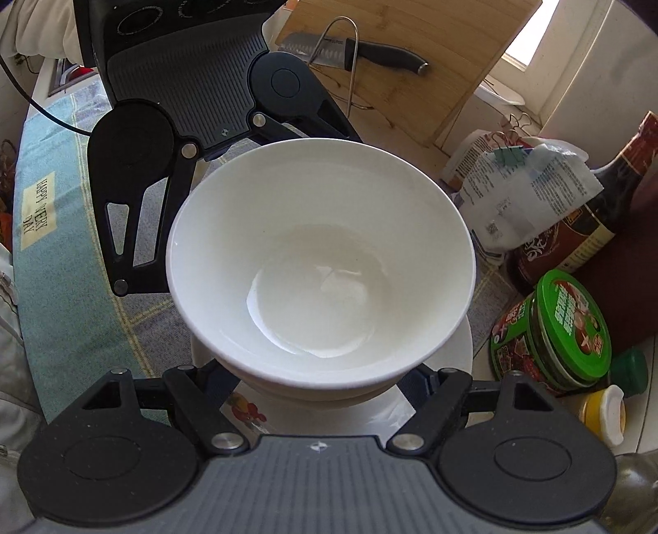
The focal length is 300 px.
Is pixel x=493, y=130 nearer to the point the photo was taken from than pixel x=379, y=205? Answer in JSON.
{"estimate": false}
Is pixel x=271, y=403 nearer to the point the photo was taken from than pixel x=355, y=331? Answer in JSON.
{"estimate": false}
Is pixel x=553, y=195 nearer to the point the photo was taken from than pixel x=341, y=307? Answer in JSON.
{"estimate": false}
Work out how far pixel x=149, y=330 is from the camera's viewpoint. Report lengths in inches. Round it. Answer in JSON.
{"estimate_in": 8}
